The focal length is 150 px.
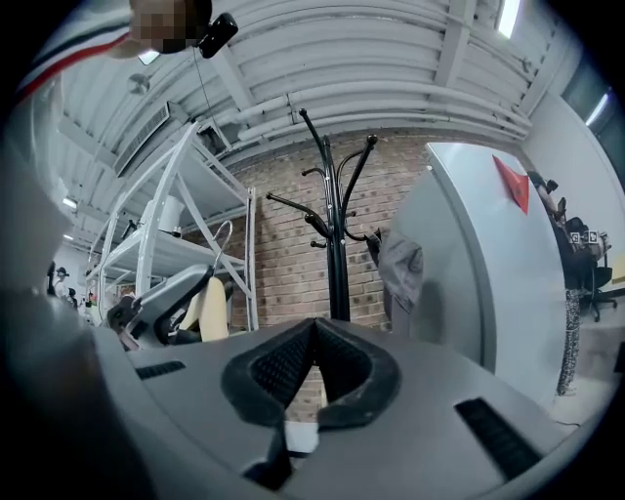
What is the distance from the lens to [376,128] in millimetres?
1114

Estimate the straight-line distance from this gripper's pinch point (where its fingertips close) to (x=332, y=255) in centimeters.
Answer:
27.5

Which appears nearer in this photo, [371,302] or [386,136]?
[371,302]

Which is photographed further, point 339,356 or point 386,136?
point 386,136

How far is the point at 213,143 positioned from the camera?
1216 mm

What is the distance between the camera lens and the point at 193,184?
69.4cm

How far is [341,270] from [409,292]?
0.166m

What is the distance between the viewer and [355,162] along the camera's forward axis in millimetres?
1034

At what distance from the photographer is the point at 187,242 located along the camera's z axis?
48.4cm

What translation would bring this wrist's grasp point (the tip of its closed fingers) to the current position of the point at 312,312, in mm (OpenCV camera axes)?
(-7, 315, 717)

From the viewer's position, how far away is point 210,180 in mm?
703

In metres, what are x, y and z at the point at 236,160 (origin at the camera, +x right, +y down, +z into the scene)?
(-0.802, -0.916, 1.295)

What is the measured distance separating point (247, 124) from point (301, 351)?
5.560 feet

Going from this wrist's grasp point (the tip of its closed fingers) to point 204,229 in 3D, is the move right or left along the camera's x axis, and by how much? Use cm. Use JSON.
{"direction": "left", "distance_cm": 47.0}

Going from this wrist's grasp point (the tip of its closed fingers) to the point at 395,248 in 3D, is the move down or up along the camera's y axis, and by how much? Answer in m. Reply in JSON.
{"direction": "up", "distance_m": 0.054}

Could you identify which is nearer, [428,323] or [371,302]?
[428,323]

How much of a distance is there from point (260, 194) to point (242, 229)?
1.044ft

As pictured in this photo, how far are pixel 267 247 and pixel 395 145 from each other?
135.2 centimetres

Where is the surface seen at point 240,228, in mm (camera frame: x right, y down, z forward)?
(-565, -161, 1061)

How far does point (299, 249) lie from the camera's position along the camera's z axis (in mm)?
935

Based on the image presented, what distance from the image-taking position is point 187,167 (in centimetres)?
57.5

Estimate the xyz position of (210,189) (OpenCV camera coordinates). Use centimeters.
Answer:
(-64.9, -37.0, 77.7)

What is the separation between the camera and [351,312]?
0.785 m

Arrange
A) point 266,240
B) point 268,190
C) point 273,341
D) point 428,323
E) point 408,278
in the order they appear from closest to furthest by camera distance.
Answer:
point 273,341 → point 408,278 → point 428,323 → point 266,240 → point 268,190

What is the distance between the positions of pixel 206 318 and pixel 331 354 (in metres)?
0.107

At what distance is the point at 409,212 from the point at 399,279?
13.03 inches

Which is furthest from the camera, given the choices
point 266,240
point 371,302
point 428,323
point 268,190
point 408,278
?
point 268,190
